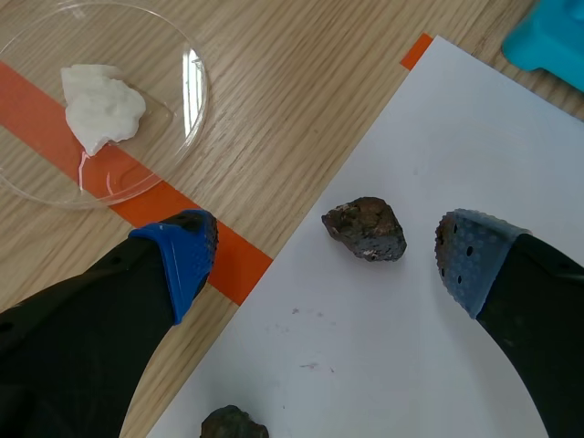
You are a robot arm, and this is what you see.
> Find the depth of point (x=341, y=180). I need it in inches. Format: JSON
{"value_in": 5.4}
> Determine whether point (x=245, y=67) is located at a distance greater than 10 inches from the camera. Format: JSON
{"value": false}
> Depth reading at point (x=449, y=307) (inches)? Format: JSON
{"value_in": 5.0}
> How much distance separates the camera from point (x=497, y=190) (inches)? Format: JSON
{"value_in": 5.4}
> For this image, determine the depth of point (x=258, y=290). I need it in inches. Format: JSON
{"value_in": 5.0}
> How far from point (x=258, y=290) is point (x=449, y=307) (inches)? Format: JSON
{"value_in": 2.7}
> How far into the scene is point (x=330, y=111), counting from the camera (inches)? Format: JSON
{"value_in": 5.6}
